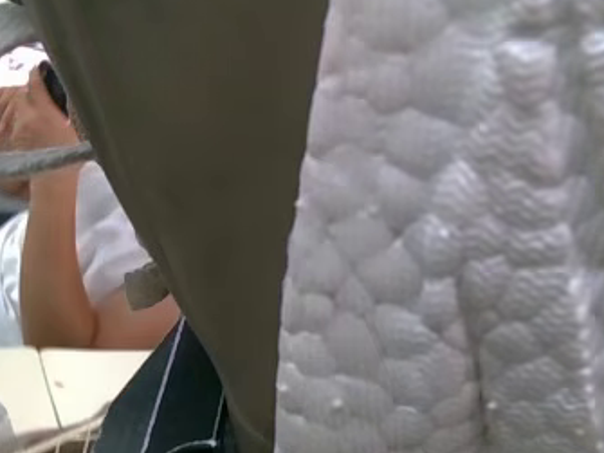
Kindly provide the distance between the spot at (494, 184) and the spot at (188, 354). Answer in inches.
Estimated: 1.5 inches.

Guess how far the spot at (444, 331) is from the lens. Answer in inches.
It's 2.3 inches away.

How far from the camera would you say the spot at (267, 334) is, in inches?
It's about 2.5 inches away.

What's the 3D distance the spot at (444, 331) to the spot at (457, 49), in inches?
1.0 inches or so.

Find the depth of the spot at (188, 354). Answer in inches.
3.0 inches or so.

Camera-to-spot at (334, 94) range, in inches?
I'd say 2.6 inches.

